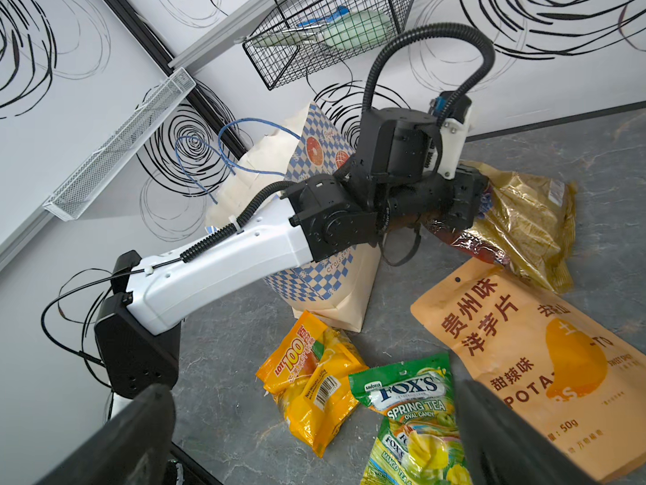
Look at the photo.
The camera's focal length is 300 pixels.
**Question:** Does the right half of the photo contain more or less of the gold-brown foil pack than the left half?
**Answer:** more

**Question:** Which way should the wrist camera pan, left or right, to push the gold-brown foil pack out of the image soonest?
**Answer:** left

